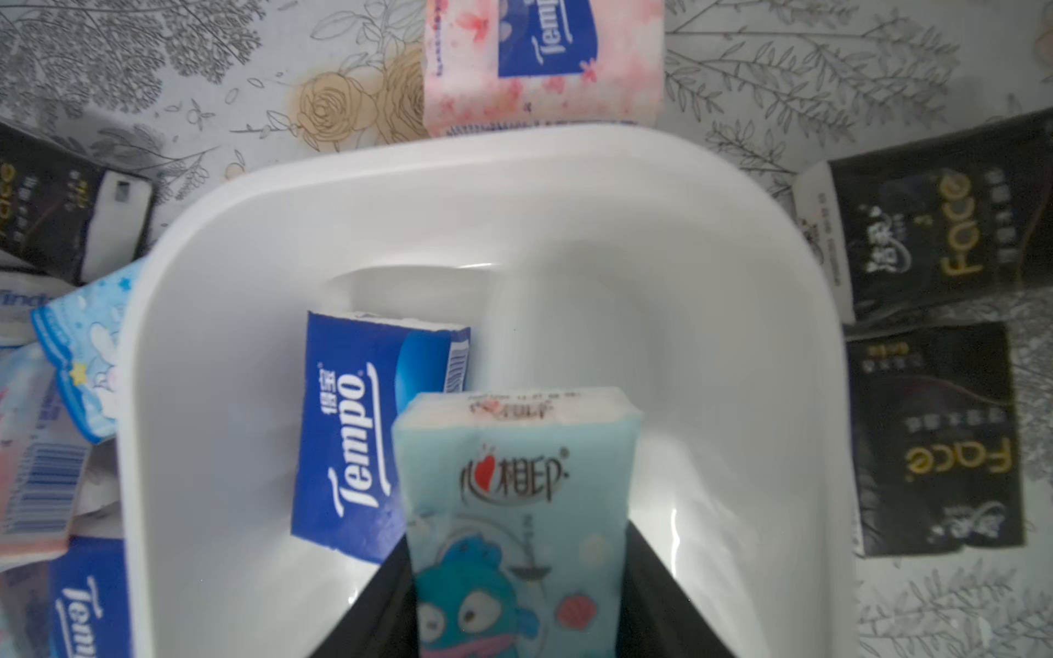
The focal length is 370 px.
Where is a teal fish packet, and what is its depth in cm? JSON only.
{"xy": [513, 464], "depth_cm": 7.5}
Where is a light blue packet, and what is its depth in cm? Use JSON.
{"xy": [89, 336], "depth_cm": 13.4}
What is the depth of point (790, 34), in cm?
12.8
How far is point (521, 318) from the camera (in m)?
0.143
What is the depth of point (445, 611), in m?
0.075
